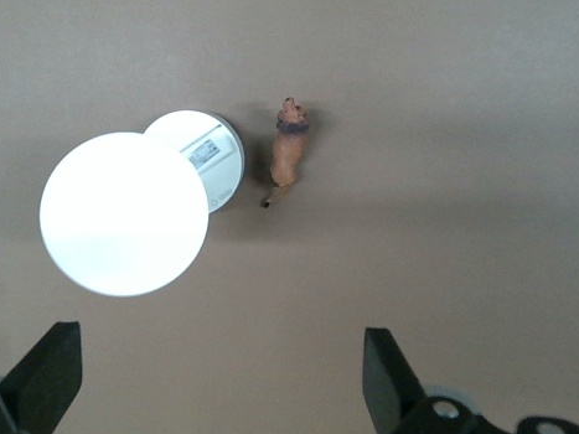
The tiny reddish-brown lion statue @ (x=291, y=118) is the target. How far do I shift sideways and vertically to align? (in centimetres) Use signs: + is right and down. 4.7, -8.8
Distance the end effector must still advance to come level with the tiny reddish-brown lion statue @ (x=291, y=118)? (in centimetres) 31.2
